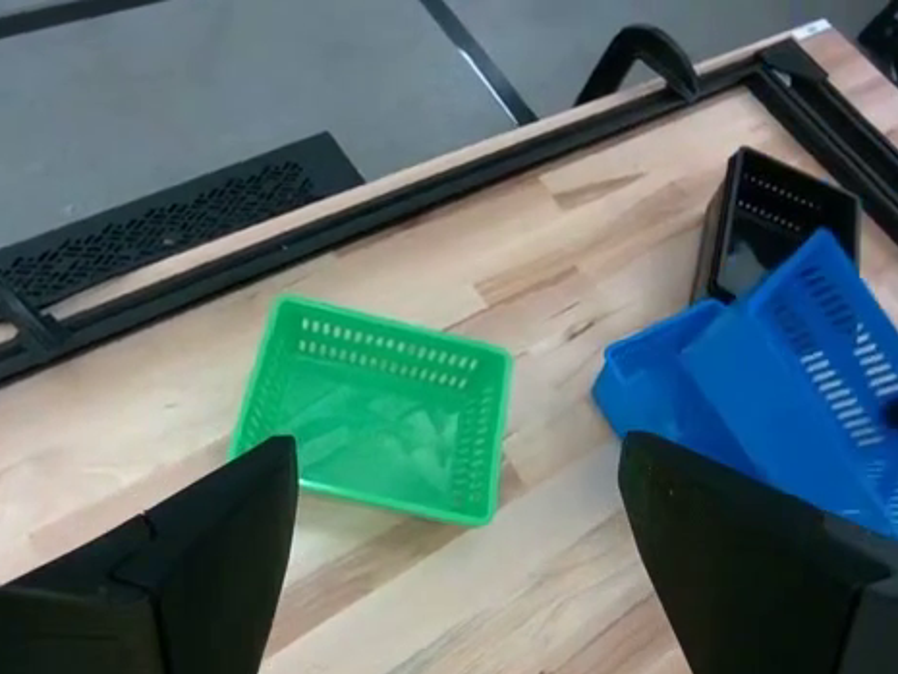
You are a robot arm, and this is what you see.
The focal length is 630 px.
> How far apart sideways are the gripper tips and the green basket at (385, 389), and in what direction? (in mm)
left 23
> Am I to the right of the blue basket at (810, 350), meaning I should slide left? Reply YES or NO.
NO
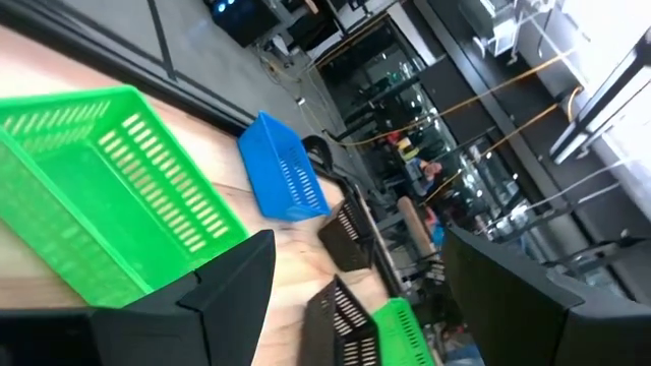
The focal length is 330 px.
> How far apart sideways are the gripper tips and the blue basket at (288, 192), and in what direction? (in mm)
left 63
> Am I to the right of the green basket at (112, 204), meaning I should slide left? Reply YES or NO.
YES
